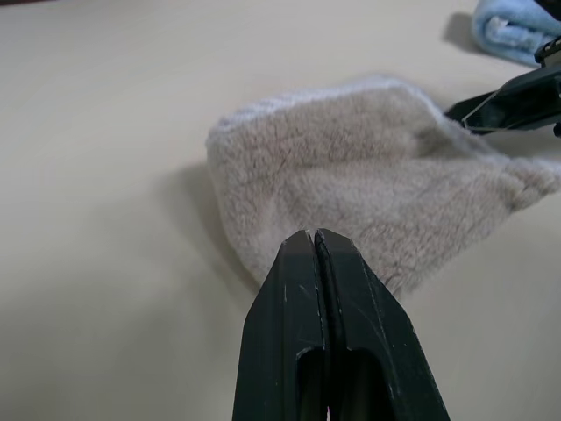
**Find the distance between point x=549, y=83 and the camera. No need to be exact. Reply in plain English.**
I'd say 172 mm.

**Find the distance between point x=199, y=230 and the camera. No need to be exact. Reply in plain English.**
I'd say 169 mm.

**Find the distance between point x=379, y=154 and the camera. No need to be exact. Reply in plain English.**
I'd say 180 mm.

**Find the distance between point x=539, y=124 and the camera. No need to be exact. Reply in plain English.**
I'd say 179 mm.

